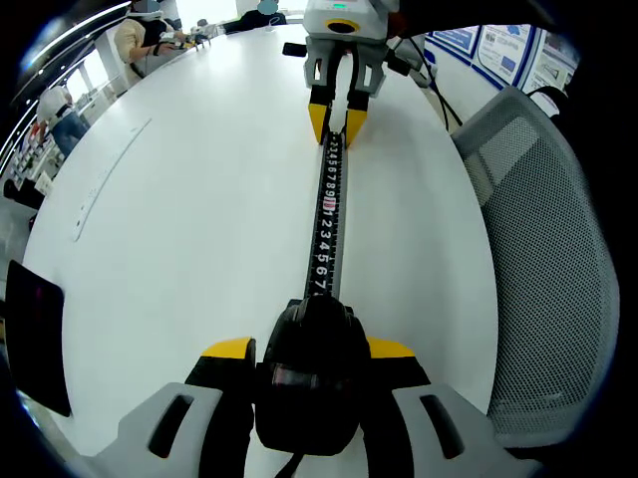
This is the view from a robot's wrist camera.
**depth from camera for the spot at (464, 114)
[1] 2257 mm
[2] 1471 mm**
[2]

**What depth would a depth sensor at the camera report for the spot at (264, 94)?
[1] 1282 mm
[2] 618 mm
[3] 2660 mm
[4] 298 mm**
[4]

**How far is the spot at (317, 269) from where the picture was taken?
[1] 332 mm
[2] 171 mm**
[2]

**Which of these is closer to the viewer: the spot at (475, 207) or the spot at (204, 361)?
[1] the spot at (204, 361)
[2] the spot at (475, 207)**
[1]

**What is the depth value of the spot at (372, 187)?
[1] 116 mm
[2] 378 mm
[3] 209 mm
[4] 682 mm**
[3]

